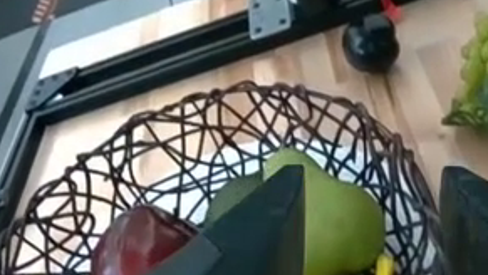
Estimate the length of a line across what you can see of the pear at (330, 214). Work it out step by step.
Actual size ≈ 8.1 cm
Edges: (308, 154), (352, 272)
Size in pixels = √((352 − 308)² + (272 − 154)²) = 126 px
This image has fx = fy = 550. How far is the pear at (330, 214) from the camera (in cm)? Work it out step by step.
Distance = focal length × actual size ÷ size in pixels = 550 × 8.1 ÷ 126 = 35.4 cm
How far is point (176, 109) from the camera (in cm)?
58.2
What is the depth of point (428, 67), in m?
0.523
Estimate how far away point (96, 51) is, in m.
0.728
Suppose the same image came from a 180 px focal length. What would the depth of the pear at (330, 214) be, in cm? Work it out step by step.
Distance = focal length × actual size ÷ size in pixels = 180 × 8.1 ÷ 126 = 11.6 cm
